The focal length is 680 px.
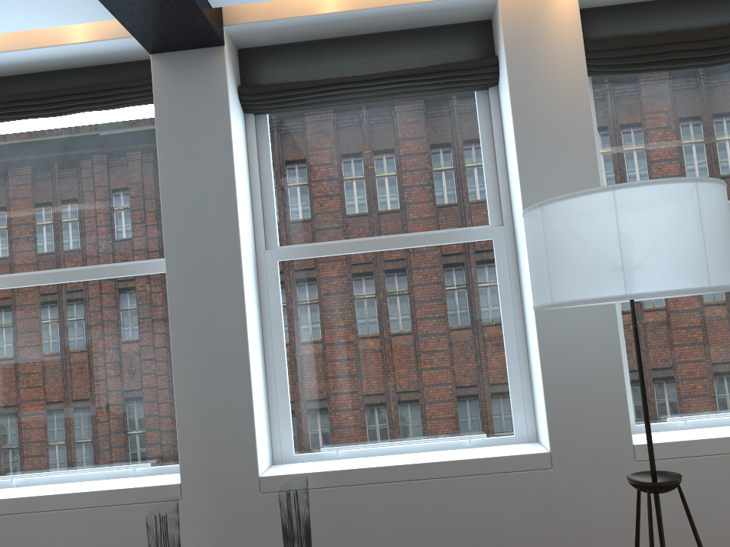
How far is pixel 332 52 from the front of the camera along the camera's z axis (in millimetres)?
3812

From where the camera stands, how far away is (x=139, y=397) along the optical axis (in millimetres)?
3783

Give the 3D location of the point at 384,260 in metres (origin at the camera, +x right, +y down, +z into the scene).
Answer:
(0.11, -0.07, 3.75)

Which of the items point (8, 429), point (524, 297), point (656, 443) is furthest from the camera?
point (8, 429)

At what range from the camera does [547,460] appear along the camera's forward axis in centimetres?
327

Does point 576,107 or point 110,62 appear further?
point 110,62

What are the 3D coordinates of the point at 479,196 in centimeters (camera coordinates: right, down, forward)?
(64, -43, 378)

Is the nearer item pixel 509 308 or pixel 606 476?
pixel 606 476

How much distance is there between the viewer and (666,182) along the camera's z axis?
2119mm

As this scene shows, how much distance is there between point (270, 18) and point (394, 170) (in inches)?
40.6

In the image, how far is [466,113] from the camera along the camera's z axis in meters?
3.82

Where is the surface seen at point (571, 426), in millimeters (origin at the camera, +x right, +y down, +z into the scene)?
(1004, 744, 3278)

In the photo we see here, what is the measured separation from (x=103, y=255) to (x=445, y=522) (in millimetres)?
2379

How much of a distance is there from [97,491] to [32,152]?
197 cm

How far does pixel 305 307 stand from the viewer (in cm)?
376

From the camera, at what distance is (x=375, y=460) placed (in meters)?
3.51

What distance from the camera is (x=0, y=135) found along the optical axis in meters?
4.00

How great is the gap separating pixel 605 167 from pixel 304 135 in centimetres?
169

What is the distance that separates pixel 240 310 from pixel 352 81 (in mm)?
1371

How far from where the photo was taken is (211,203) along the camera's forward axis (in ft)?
11.5

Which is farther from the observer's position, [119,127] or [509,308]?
[119,127]

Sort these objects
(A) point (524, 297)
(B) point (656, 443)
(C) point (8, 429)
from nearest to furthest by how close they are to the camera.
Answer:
(B) point (656, 443)
(A) point (524, 297)
(C) point (8, 429)

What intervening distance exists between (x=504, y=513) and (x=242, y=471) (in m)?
1.30
